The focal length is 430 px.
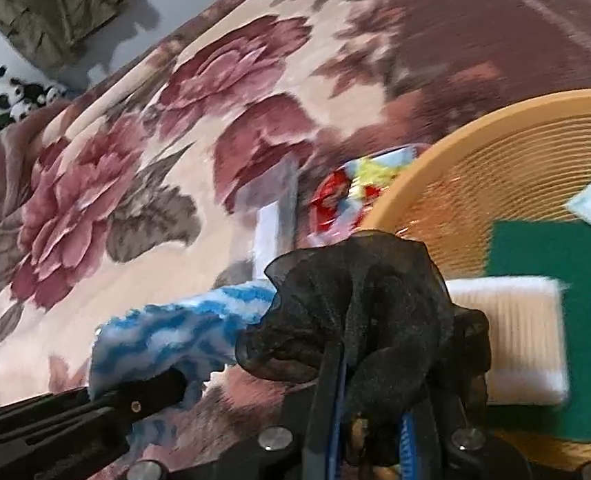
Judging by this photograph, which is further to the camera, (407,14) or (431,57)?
(407,14)

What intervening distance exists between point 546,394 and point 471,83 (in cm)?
36.0

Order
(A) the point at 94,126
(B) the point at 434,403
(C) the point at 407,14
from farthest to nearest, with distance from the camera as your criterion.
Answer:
(A) the point at 94,126
(C) the point at 407,14
(B) the point at 434,403

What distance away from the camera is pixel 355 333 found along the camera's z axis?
0.114 m

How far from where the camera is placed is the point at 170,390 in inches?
7.61

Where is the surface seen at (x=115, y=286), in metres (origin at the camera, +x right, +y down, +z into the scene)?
(-0.264, 0.064, 0.577)

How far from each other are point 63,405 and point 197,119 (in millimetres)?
663

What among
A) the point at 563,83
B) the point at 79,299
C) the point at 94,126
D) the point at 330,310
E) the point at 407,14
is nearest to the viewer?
the point at 330,310

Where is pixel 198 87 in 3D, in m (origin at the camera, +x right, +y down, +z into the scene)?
(-0.217, -0.327, 0.864)

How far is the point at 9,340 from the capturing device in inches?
27.87

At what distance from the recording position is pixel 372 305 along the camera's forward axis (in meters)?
0.117

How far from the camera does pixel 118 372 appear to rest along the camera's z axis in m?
0.177

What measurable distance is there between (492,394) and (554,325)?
0.167 ft

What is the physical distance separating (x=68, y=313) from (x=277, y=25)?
696mm

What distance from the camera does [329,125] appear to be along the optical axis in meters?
0.513

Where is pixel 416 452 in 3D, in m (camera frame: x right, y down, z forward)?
(0.021, 0.040, 0.070)

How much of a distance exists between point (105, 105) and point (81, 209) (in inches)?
13.73

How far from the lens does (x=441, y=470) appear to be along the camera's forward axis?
0.217 ft

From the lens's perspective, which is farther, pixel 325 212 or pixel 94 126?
pixel 94 126

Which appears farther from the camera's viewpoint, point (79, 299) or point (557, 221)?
point (79, 299)

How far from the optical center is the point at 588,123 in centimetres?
22.4

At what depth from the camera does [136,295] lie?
1.738 ft

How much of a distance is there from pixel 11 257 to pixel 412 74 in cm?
101.4
